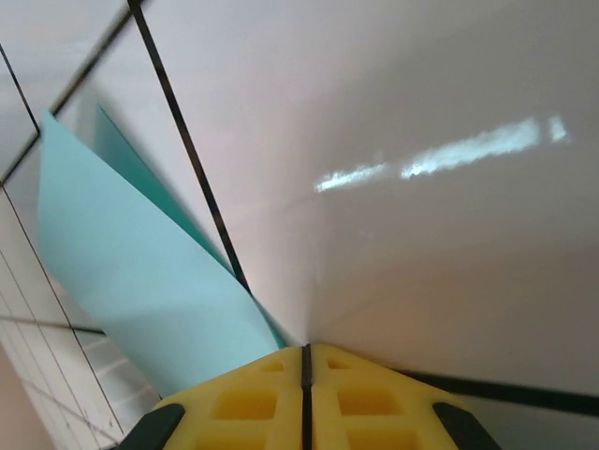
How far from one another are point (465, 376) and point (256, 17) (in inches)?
3.09

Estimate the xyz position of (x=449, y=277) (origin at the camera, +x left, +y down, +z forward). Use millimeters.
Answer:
(-26, 9, 64)

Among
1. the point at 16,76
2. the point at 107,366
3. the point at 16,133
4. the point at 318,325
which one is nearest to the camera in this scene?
the point at 318,325

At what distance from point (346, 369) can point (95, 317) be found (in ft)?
0.51

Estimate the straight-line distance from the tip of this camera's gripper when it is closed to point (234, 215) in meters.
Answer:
0.04

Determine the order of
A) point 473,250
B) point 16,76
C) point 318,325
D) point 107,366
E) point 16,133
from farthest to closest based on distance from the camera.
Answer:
1. point 107,366
2. point 16,133
3. point 16,76
4. point 318,325
5. point 473,250

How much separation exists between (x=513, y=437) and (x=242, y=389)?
0.05 meters

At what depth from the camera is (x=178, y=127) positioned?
0.317 ft

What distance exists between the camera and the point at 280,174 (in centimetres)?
8.0

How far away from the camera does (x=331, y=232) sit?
7.7 cm

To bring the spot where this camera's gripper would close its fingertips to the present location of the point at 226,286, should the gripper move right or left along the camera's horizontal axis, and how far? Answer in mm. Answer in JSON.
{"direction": "left", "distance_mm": 23}

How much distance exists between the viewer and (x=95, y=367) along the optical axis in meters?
0.24

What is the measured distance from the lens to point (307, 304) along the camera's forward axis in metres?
0.09

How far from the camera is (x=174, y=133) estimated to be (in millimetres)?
98

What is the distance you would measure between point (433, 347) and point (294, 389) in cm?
2.8

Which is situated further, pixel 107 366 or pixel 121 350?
pixel 107 366

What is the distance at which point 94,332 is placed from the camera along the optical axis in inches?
8.41

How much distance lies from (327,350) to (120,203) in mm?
84

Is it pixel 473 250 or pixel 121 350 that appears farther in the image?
pixel 121 350

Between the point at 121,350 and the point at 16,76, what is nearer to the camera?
the point at 16,76

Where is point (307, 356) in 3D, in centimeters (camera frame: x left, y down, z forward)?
(-0.2, 2.8, 8.1)

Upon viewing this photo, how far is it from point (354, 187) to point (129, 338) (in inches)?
5.76

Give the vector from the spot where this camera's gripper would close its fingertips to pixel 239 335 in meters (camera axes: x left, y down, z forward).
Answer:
(0.020, -0.002, 0.019)

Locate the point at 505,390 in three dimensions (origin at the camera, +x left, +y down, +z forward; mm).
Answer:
(-37, 29, 65)

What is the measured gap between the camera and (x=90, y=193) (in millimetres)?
130

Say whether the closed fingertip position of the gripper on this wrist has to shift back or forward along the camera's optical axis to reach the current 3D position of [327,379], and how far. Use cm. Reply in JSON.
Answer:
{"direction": "back", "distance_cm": 2.2}

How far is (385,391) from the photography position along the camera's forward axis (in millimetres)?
70
